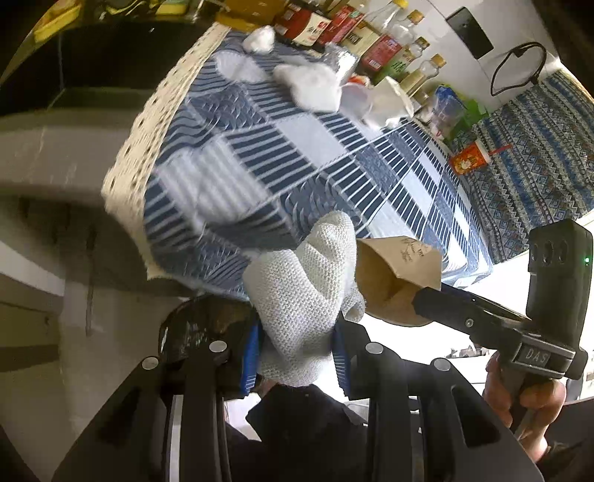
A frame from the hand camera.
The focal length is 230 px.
What depth does the camera see point column 219, row 278 at (centimetres)? No need to be exact. Say it as you would aloud.
=> twenty-eight centimetres
Point column 334, row 283 — depth (centimetres)? No need to be exact. Say it as you would aloud.
=> ten centimetres
How far is point column 334, row 283 to point column 165, row 419 (centimetres)? No need to be exact. Say it as you would aloud.
=> nine centimetres
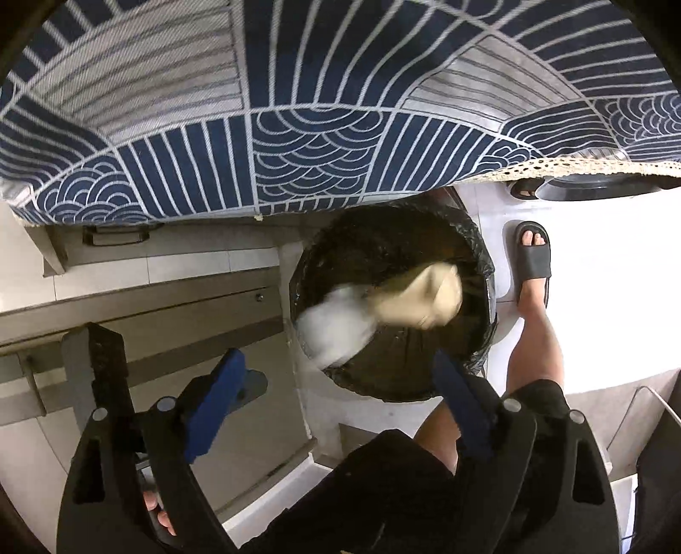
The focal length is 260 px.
What depth does the camera see point column 361, row 98 at (centimetres)? No need to be exact. Say it as you would aloud.
=> ten centimetres
Point column 410, row 70 — depth (centimetres)? No need to be exact. Say it as you would aloud.
=> eight centimetres
How far is point column 410, row 70 to point column 496, row 419 (centimetres)? No need to be exact. Say it as you would aloud.
=> thirteen centimetres
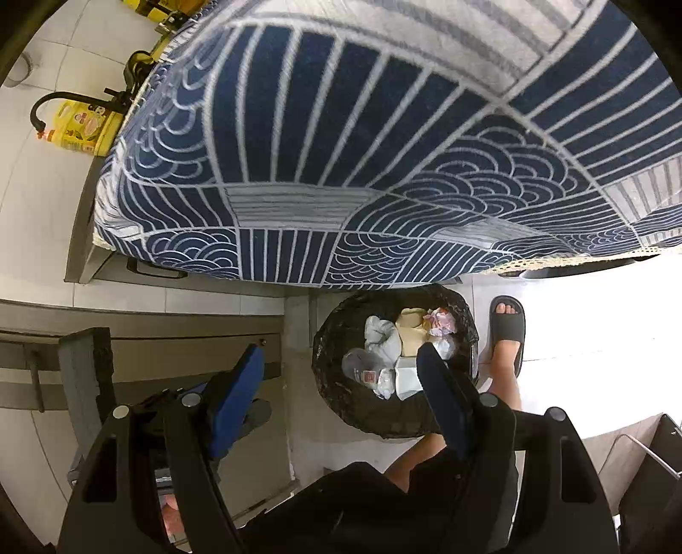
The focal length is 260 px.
What depth does the camera see point column 538, row 396 at (centimetres)? No need to be exact. Say it as you would aloud.
=> sixty-two centimetres
Point column 241, row 226 — depth (centimetres)? No need to be exact. Say it as you would aloud.
=> seventeen centimetres
How far is point column 538, row 396 to point column 241, row 226 (centimetres)? No need to be exact. Say it as you would aloud.
=> ninety-six centimetres
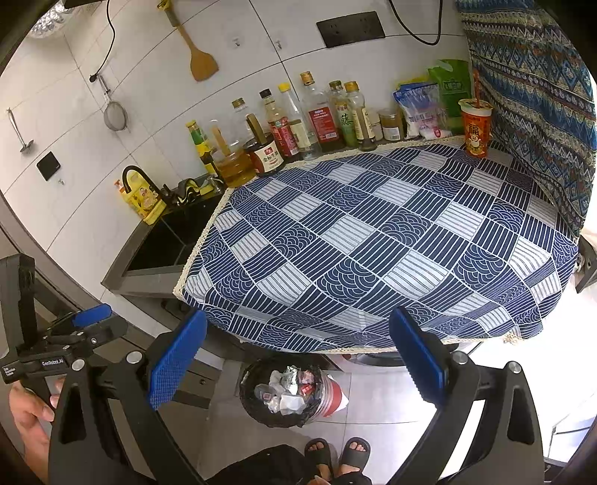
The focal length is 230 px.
What depth does the camera see point column 205, row 153 at (centimetres)? No need to be exact. Say it as you would aloud.
=> seventy centimetres
Point column 381, row 261 — depth (centimetres)? No need to be exact. Say it as you would aloud.
=> thirty-four centimetres
How far is point column 180, row 151 to point column 326, row 102 (centimetres)? No need to be exact. Say it as you would aloud.
=> sixty centimetres
